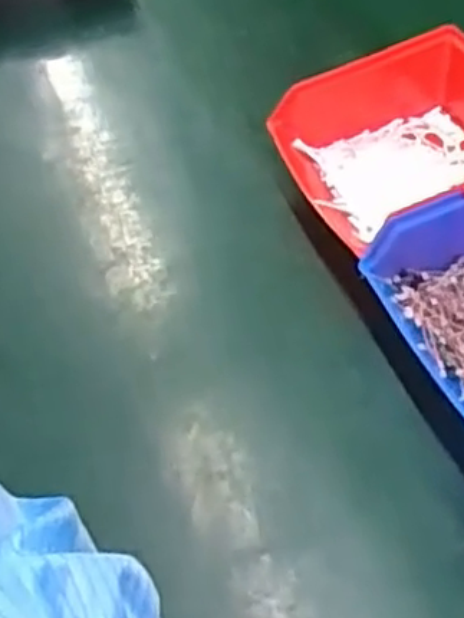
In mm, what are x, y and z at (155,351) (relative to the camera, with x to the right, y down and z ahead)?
(-43, 22, 495)

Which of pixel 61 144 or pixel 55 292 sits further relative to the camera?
pixel 61 144

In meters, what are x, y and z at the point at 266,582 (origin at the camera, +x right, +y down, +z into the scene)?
(0.015, 0.119, 0.414)

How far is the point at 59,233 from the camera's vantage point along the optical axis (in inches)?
21.37

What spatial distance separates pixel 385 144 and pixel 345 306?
123 mm

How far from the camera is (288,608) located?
40.9 cm

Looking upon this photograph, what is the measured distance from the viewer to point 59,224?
0.546m

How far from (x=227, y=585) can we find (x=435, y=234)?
20.1 cm

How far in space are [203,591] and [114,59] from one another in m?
0.396

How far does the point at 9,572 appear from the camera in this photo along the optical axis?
1.030 ft

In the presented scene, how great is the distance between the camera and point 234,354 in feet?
1.598

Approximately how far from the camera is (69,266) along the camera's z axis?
52.8cm

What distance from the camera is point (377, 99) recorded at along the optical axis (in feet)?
1.784

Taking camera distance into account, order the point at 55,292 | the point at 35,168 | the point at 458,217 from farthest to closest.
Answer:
the point at 35,168 → the point at 55,292 → the point at 458,217

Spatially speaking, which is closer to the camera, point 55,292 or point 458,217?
point 458,217

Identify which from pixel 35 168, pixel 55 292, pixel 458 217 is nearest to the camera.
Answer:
pixel 458 217

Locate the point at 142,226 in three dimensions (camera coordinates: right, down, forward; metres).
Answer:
(-0.055, -0.052, 0.535)

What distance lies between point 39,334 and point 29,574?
0.694ft

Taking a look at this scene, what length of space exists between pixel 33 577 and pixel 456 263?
0.915 ft

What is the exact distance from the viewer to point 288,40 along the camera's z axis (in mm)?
638

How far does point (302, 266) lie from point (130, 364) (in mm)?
116

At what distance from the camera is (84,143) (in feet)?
1.910
